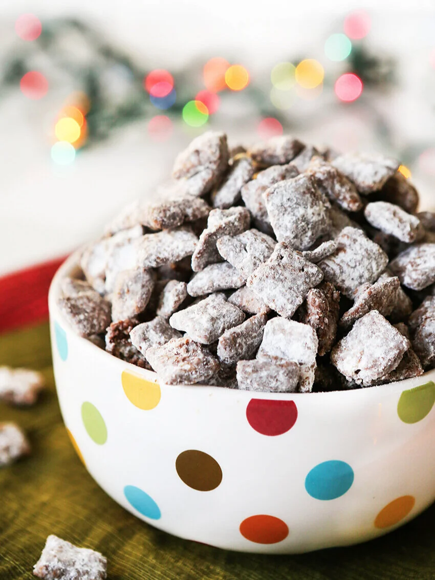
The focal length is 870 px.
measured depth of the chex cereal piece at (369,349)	0.28 m
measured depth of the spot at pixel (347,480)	0.29 m
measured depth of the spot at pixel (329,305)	0.29 m
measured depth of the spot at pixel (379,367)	0.28 m
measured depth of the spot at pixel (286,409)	0.27 m
